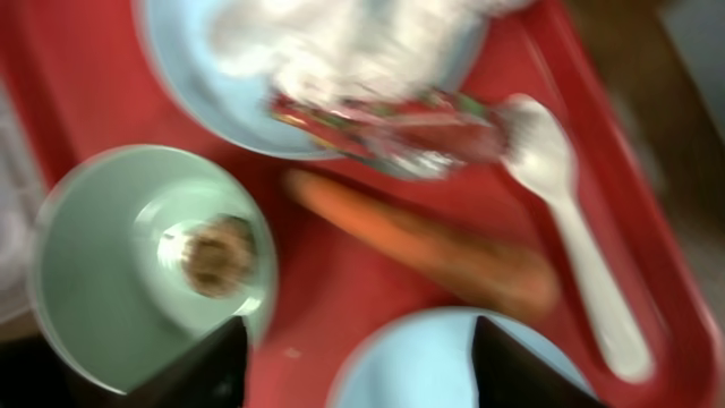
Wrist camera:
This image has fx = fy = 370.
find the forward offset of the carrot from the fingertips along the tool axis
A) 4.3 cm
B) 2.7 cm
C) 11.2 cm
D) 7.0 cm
D) 7.0 cm
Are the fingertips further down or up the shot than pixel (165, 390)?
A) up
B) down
A) up
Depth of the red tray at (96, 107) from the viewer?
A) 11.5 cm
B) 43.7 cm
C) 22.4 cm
C) 22.4 cm
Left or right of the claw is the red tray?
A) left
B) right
A) left
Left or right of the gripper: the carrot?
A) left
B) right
B) right
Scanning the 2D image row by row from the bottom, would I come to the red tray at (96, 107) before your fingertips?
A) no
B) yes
A) no
